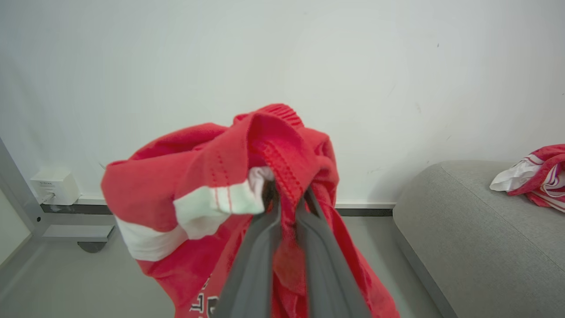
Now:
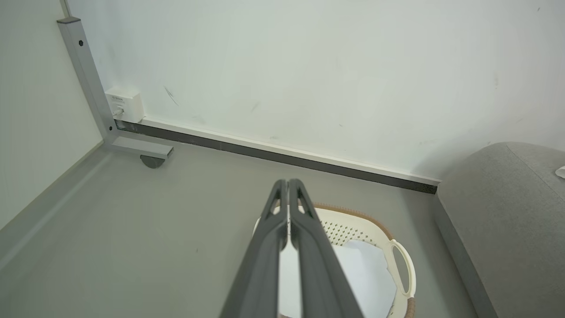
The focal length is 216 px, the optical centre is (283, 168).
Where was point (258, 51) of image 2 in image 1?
[192, 116]
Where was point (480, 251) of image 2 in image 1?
[443, 274]
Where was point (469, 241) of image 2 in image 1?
[431, 265]
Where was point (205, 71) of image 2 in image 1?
[141, 141]
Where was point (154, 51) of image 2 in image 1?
[81, 129]
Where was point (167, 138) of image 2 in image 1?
[109, 213]
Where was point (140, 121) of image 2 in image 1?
[76, 201]
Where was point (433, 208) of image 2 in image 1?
[393, 231]
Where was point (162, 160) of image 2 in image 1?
[103, 243]
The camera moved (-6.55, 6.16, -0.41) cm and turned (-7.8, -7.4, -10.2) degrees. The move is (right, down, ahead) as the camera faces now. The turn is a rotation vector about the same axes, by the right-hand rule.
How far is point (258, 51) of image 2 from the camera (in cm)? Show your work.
Same point in image 1: (192, 116)
Lens distortion: small
With the camera's turn undone = (192, 116) rotated by (7.8, 7.4, 10.2) degrees = (233, 74)
Parallax in x = 233 − 258 = -25 px
Pixels from centre = 233 − 283 = -50 px
Depth = (focal length × move right − pixels from centre × move ahead) ÷ parallax = (216 × (-6.55) − (-50) × (-0.41)) ÷ (-25) = (-1414.8 − 20.5) ÷ (-25) = -1435.3 ÷ (-25) = 57.4 cm
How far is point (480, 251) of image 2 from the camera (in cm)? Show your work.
Same point in image 1: (443, 274)
Lens distortion: too large to triangulate
Depth ≈ 48.9 cm
